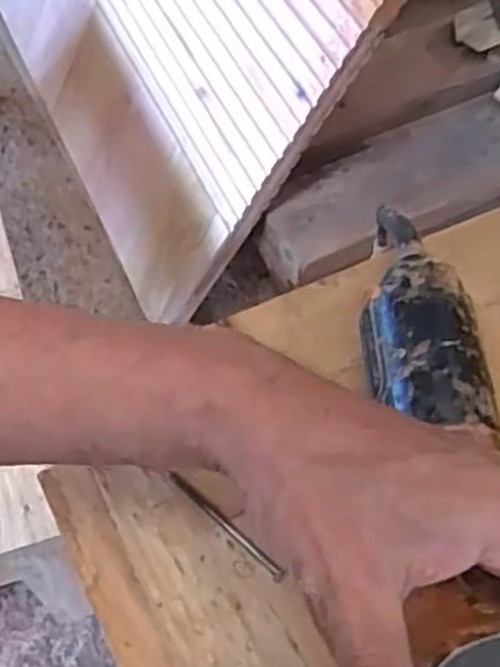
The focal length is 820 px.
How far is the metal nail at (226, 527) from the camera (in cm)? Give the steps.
Endpoints: (171, 472), (282, 578)
Actual span ≈ 7.4 cm
Span in the image = √((282 - 171)² + (578 - 472)²) = 153 px
Distance from the camera = focal length · actual span / span in the image = 820 · 7.4 / 153 = 39.7 cm
